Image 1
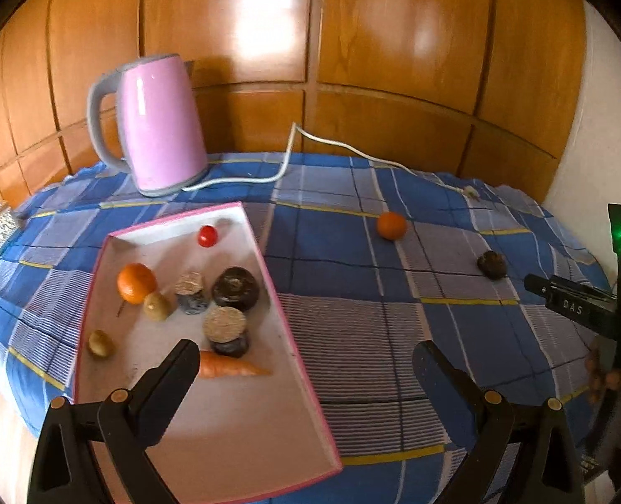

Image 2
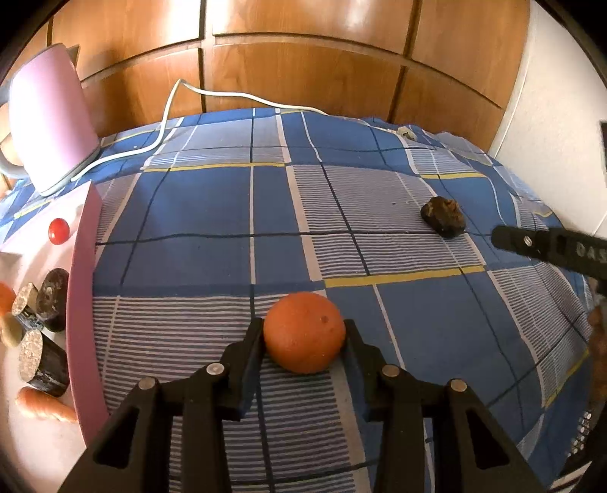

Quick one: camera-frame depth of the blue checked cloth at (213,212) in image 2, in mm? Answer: The blue checked cloth at (213,212) in image 2 sits about 178 mm away.
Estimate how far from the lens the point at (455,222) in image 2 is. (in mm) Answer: Maybe 182 mm.
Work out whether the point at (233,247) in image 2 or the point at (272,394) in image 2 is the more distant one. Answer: The farther one is the point at (233,247) in image 2.
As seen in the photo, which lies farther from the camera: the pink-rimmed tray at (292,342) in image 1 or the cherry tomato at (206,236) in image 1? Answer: Probably the cherry tomato.
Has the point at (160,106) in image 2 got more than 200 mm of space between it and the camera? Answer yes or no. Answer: Yes
